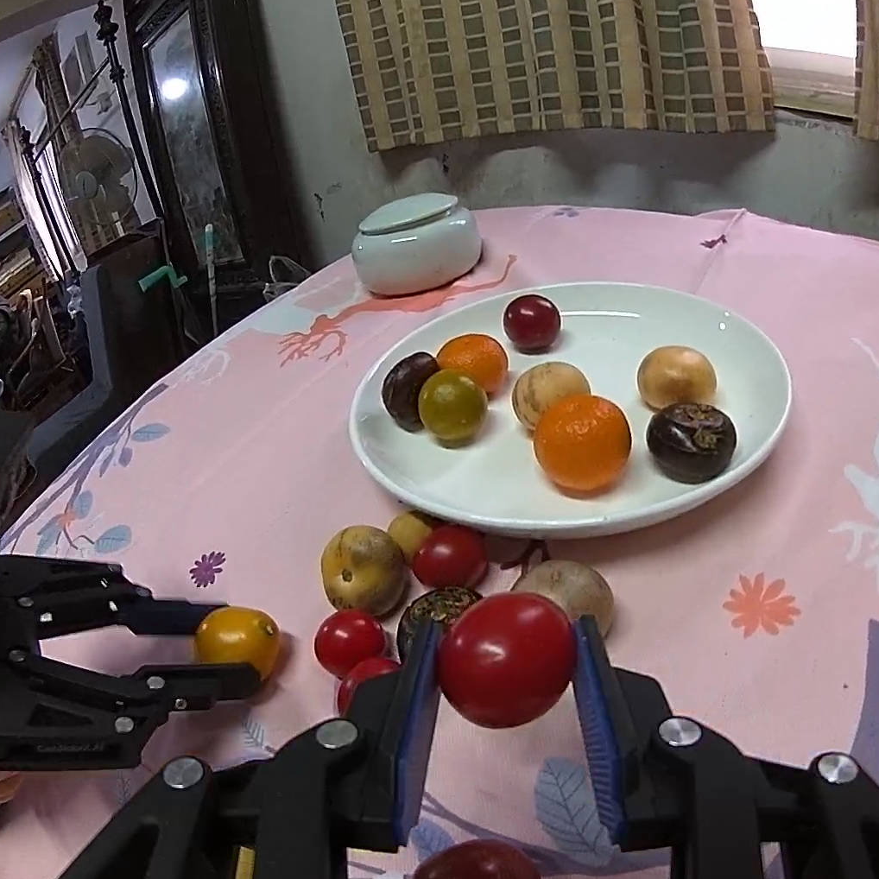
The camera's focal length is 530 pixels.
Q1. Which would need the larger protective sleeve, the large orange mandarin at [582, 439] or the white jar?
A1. The white jar.

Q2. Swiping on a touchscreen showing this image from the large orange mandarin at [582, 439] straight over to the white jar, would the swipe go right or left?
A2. Left.

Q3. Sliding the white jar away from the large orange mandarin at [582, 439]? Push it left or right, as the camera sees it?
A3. Left.

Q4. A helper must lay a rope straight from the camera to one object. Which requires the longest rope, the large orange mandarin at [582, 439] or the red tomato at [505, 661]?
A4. The large orange mandarin.

